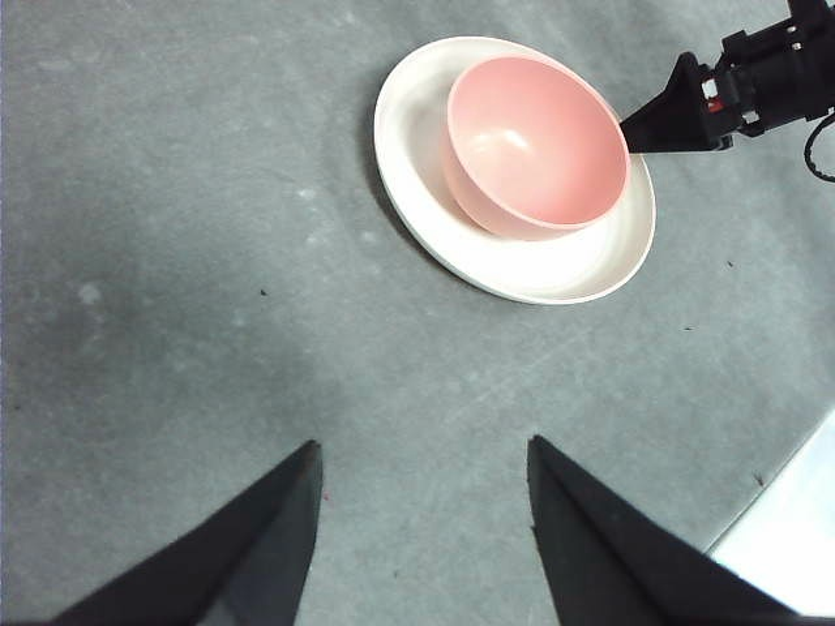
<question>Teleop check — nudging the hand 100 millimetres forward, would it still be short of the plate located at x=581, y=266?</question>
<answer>yep</answer>
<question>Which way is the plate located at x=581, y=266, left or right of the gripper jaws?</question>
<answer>right</answer>
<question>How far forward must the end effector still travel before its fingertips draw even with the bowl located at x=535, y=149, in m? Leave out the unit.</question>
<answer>0.328</answer>
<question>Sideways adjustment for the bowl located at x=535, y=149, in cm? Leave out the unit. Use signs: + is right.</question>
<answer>+7.5</answer>
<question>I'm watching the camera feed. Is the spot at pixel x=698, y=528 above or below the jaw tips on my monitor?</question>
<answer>below</answer>
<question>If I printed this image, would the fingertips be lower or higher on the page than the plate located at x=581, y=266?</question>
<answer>lower</answer>
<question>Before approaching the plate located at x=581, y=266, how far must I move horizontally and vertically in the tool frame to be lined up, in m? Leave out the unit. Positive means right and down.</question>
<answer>[+0.101, +0.038]</answer>
